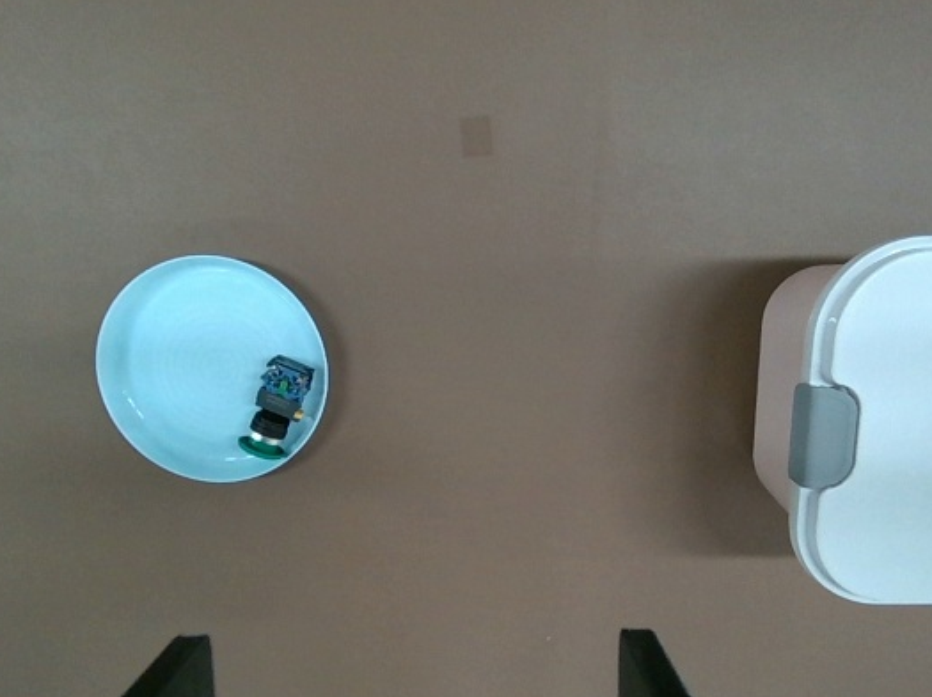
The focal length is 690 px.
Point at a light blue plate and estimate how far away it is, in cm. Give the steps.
Pixel: (192, 332)
Opposite edges: (96, 368), (327, 368)
Span in pixels = 327 - 96 = 231 px
Real span ≈ 18.4 cm
Distance from the camera = focal length · real span / span in pixels = 690 · 18.4 / 231 = 55.0 cm
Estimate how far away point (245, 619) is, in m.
0.61
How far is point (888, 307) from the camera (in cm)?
39.9
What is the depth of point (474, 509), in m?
0.59
